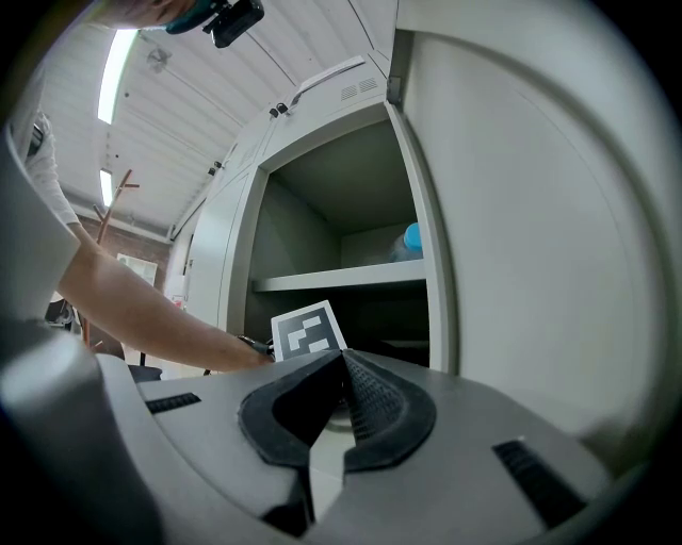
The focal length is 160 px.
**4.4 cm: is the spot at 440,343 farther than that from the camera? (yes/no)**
yes

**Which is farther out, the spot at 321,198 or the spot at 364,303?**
spot at 364,303

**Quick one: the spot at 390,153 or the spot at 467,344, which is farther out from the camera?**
spot at 390,153

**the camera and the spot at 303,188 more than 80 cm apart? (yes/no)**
no

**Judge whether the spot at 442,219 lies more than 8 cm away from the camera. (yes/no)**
yes

